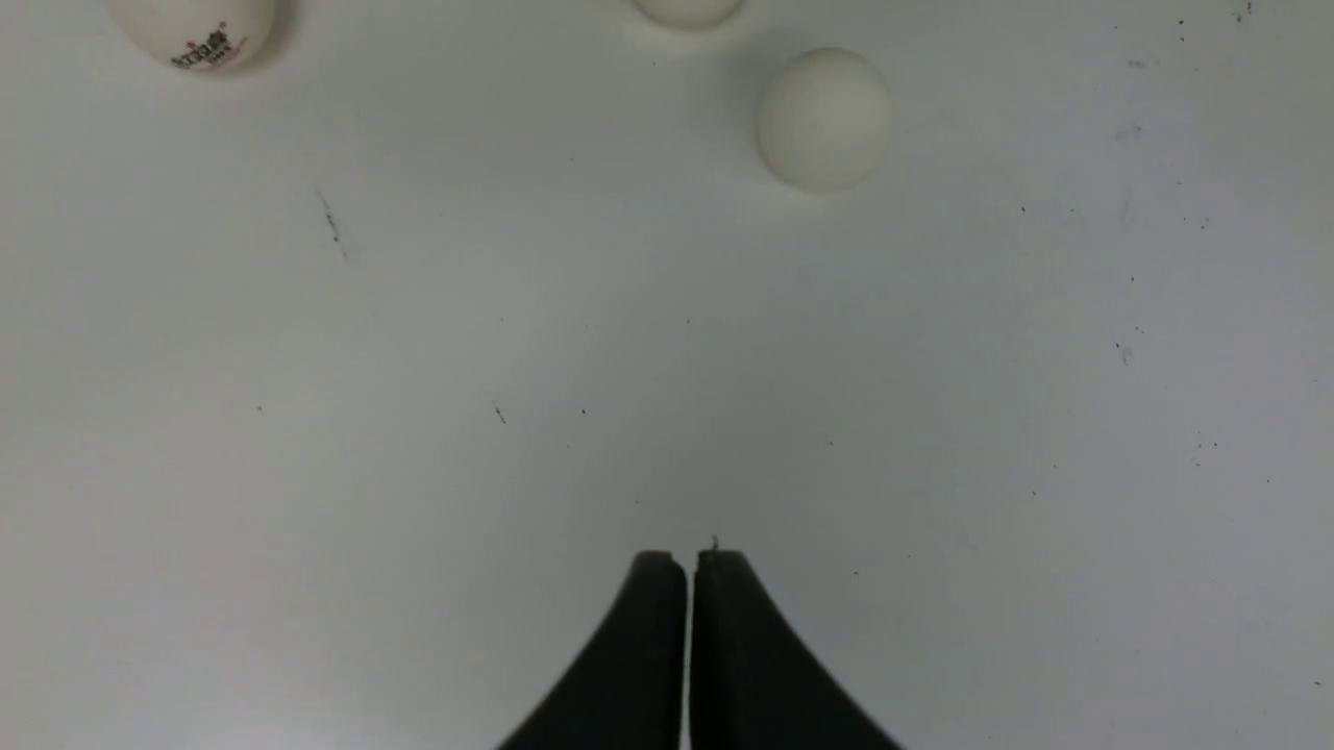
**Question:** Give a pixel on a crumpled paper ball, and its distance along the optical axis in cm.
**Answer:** This photo doesn't show any crumpled paper ball.

